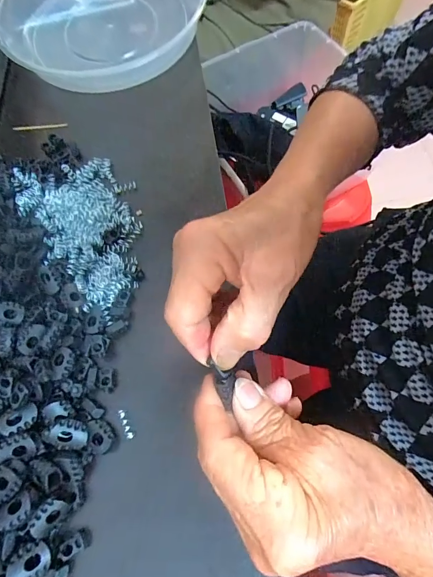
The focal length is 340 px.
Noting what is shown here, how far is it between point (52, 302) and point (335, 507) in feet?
0.704

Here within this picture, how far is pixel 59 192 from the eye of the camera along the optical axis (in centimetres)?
29.1

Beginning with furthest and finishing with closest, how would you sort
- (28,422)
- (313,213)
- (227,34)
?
1. (227,34)
2. (28,422)
3. (313,213)

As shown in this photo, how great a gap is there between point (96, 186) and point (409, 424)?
0.324 meters

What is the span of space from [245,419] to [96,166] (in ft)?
0.846

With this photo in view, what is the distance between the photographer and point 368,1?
1236mm

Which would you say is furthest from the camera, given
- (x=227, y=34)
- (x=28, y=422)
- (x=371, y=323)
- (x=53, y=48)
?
(x=227, y=34)

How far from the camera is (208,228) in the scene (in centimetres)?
15.9

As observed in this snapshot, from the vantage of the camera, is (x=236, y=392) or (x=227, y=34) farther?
(x=227, y=34)

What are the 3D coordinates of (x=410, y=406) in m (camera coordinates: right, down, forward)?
(0.147, 0.089, 0.259)

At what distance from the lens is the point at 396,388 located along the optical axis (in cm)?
26.6

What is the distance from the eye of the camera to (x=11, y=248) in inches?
10.12

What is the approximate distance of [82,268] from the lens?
0.261 m

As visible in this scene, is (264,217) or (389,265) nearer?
(264,217)

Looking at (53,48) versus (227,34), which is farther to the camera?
(227,34)

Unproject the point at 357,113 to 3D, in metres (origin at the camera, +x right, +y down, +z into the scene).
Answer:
(0.104, -0.130, 0.240)

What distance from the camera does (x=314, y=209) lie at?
0.179 m

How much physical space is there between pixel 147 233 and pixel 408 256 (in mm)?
217

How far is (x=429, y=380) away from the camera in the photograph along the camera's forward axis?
0.805 ft

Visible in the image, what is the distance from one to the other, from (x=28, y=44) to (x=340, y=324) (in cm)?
46.9

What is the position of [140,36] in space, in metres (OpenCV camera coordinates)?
(-0.090, -0.299, 0.387)

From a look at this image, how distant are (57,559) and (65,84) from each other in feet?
1.353

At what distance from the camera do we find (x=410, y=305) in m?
0.255
